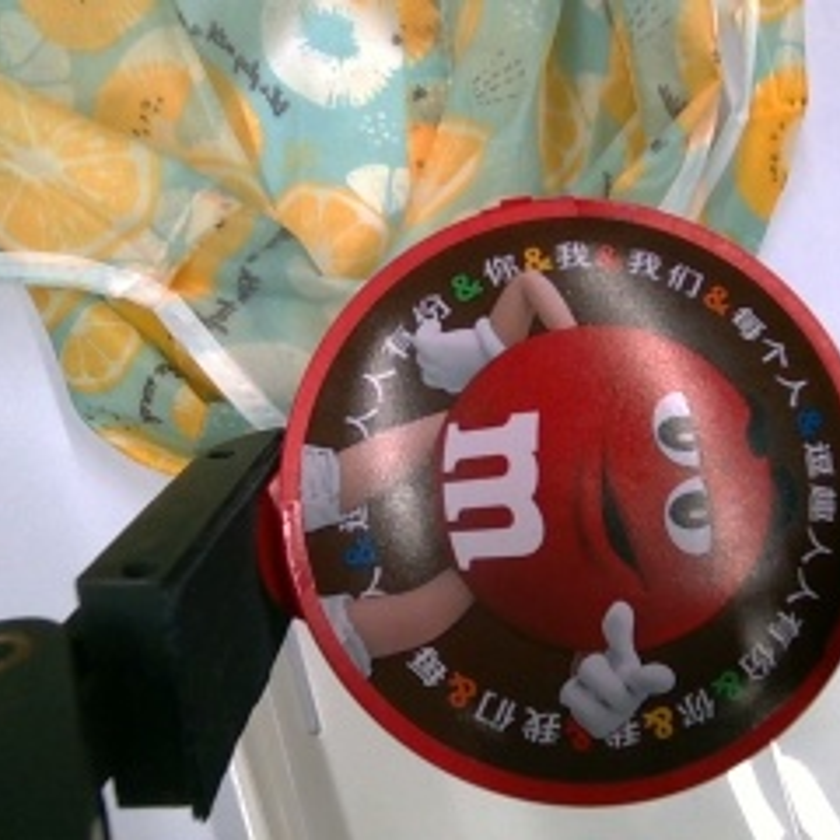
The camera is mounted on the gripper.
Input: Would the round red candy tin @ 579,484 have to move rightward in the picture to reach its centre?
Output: No.
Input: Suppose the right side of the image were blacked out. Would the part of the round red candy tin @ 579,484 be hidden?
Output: Yes.
